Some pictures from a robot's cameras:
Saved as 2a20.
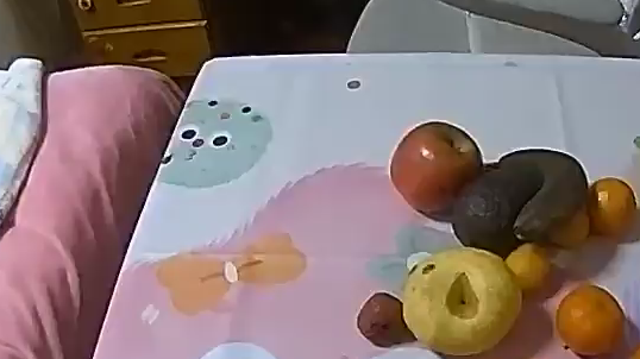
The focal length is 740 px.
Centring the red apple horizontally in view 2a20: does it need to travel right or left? left
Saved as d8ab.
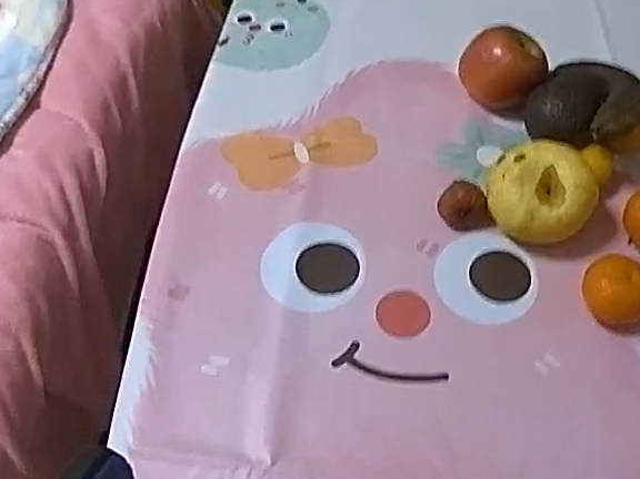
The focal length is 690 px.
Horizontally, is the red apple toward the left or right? right
